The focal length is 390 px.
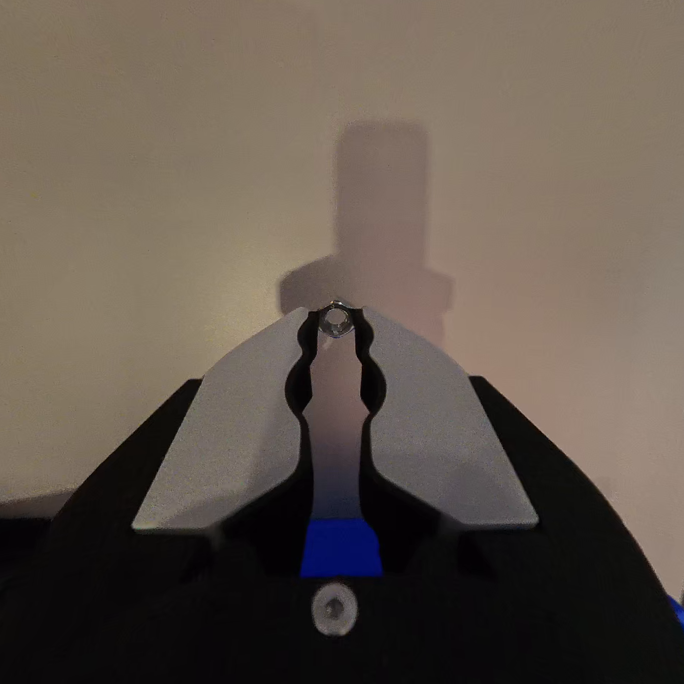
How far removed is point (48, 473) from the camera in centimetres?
23.9

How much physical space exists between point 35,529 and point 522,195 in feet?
1.14

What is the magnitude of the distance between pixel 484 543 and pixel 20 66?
0.902ft

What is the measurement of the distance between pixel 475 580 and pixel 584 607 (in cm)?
1.6

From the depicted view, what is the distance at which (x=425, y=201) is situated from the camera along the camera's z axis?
0.22m

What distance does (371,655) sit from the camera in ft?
0.15

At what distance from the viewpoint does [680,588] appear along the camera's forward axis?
0.30 meters

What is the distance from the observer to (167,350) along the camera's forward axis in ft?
0.75

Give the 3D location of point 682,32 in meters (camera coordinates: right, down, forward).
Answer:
(0.182, -0.166, 0.207)

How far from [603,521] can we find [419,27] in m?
0.23

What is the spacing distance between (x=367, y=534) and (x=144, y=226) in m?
0.22

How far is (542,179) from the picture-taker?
22.1 centimetres

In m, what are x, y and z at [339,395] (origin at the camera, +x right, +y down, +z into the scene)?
(-0.002, 0.032, 0.243)

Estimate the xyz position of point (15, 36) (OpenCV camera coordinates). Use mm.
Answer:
(-157, -147, 185)

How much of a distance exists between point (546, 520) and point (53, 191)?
10.00 inches

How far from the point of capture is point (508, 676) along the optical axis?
45 mm

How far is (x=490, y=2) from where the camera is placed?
0.20 meters

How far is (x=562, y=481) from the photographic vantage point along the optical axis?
0.235 feet
